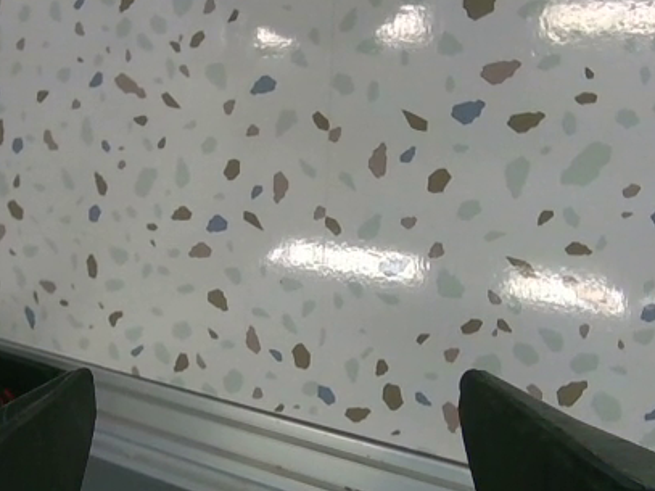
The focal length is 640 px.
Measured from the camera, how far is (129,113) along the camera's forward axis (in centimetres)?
47.7

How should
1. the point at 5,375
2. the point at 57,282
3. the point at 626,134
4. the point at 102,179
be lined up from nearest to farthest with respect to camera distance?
the point at 626,134, the point at 102,179, the point at 57,282, the point at 5,375

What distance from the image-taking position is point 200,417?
1.624 feet

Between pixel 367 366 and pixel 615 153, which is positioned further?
pixel 367 366

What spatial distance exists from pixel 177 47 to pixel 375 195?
0.178 meters

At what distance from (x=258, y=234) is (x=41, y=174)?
0.714 ft

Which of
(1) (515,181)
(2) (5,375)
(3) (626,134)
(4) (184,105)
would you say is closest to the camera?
(3) (626,134)

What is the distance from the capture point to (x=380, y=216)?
40.7 cm

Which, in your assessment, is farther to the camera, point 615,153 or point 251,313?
point 251,313

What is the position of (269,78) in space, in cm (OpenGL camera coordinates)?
(-3.9, 10.9, -42.4)

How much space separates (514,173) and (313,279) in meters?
0.146

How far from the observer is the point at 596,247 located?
1.169 feet

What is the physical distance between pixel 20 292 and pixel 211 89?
282mm

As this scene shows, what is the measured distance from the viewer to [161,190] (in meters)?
0.476

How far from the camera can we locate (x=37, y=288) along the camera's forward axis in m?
0.556

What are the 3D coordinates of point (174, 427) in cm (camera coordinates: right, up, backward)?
(-12.7, -15.1, -50.9)

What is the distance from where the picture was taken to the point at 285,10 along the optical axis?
41.1 cm

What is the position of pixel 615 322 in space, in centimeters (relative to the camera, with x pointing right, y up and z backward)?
(15.9, -4.3, -35.8)

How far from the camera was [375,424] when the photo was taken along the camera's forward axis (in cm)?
43.1

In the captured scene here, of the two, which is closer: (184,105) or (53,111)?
(184,105)

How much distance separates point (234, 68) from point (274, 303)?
16.2cm

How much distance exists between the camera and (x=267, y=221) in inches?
17.39

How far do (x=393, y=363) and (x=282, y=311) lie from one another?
8.7 centimetres
